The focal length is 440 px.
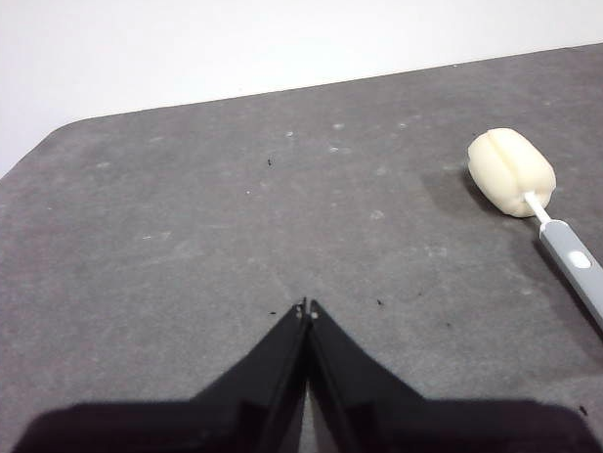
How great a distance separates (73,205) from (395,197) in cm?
33.4

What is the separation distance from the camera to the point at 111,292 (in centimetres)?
34.4

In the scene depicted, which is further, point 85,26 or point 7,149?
point 7,149

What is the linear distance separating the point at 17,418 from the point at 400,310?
0.778ft

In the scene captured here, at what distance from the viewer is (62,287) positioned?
35.7 cm

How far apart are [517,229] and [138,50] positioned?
594mm

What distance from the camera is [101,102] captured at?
2.339 ft

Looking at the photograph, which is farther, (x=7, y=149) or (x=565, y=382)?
(x=7, y=149)

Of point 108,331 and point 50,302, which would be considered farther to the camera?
point 50,302

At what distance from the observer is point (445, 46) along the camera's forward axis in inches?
28.05

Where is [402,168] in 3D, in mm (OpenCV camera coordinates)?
(104, -59, 455)

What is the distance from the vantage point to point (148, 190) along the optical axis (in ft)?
1.59

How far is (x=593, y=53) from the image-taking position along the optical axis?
0.69 metres

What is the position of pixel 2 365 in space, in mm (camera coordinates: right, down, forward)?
(-196, 91, 294)

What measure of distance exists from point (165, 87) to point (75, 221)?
341 millimetres

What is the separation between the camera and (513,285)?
0.30 meters

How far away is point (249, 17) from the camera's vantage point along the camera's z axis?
2.176 feet
